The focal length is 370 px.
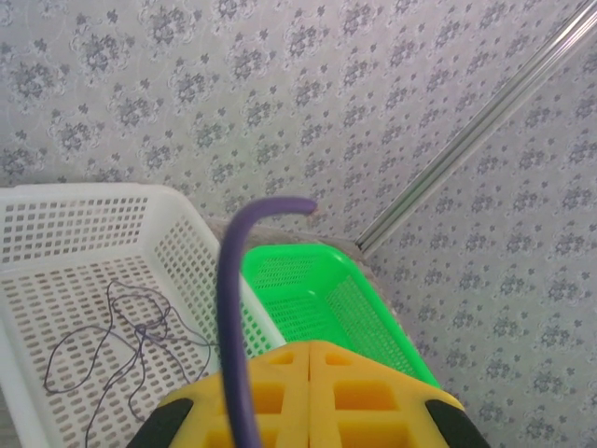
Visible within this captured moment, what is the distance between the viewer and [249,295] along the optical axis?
0.473 metres

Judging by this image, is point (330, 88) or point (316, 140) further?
point (316, 140)

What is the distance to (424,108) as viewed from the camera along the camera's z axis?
2.389 feet

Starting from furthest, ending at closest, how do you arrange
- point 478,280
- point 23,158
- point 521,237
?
point 478,280 → point 521,237 → point 23,158

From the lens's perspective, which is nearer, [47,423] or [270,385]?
[270,385]

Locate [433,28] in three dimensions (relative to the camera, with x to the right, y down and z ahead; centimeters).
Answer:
(21.4, -32.2, 59.7)

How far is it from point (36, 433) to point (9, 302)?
7.85 inches

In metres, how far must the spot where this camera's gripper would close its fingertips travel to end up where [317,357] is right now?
0.015

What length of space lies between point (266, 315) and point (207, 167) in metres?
0.296

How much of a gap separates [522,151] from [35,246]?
0.862 meters

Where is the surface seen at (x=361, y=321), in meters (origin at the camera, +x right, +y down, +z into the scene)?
(0.106, 0.176, 0.664)

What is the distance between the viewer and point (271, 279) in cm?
63.2

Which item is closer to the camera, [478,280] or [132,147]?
[132,147]

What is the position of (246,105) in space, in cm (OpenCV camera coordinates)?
(-8.8, -18.6, 57.3)

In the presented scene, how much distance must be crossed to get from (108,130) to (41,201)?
6.01 inches

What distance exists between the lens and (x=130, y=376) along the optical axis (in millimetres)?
418

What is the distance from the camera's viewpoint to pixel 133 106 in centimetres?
50.5

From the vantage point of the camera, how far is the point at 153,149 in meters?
0.567

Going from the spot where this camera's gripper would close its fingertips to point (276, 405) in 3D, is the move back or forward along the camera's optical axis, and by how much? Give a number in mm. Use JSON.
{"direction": "back", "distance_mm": 21}

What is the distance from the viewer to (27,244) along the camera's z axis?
0.428 m

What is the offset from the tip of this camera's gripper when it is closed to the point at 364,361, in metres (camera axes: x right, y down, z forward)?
(0.012, -0.006, -0.015)

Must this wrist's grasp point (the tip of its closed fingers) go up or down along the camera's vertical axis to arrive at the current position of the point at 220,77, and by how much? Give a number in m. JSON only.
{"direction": "up", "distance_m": 0.245}

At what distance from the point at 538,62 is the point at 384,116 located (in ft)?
1.119

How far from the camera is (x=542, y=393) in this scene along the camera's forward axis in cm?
67.5

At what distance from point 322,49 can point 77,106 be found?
35.1 centimetres

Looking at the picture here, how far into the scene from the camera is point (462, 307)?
80.8 cm

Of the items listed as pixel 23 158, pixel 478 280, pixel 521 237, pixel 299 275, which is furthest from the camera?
pixel 478 280
